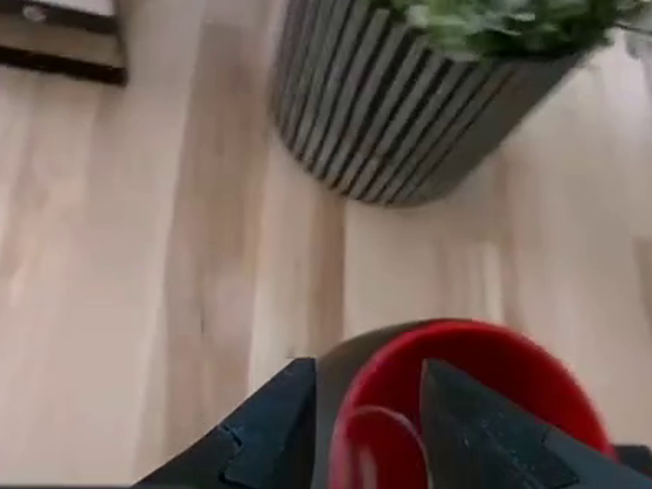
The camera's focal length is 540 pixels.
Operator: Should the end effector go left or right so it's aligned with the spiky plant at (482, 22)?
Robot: right
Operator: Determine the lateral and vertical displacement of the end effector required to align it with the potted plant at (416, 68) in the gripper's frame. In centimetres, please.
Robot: right by 2.2 cm; up by 6.5 cm
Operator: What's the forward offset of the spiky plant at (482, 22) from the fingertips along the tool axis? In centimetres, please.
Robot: approximately 6.7 cm
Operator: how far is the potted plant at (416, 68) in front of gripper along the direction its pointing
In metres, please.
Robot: approximately 0.114 m
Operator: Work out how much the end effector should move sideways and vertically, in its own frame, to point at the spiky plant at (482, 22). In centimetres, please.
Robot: right by 3.3 cm; up by 7.5 cm
